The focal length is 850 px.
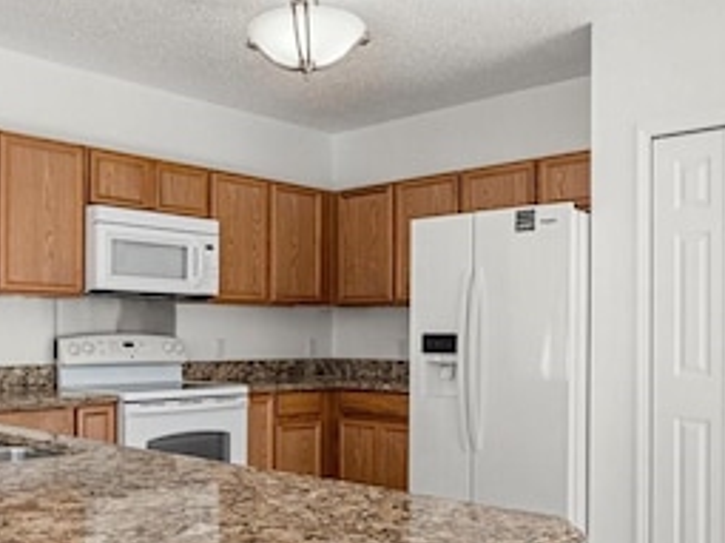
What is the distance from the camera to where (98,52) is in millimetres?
4313

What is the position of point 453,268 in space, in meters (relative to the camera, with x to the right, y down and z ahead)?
(0.44, -0.01, 4.19)

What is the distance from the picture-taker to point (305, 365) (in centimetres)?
575

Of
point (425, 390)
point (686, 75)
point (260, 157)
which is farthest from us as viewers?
point (260, 157)

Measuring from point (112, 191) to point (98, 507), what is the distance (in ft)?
10.7

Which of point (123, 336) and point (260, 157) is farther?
point (260, 157)

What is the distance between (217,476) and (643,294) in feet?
8.35

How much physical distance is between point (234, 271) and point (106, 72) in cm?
127

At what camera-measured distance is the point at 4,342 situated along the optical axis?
166 inches

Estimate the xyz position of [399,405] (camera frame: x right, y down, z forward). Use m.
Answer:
(0.20, 0.74, 4.66)

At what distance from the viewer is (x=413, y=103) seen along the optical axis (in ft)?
17.3

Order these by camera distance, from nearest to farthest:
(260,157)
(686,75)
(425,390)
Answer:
(686,75)
(425,390)
(260,157)

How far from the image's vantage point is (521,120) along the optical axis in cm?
505

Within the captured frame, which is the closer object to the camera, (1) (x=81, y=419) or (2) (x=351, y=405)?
(1) (x=81, y=419)

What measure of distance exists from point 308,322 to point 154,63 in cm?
206

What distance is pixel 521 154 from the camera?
505 cm

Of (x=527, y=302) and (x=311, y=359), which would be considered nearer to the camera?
(x=527, y=302)

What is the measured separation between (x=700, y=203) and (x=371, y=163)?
271 centimetres

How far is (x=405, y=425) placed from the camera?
4.63 meters

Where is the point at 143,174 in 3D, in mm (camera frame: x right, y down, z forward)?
(-1138, -493, 4445)

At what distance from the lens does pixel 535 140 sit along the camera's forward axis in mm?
4984

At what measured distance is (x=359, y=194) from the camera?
5393 millimetres

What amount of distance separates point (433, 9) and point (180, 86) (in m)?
1.77
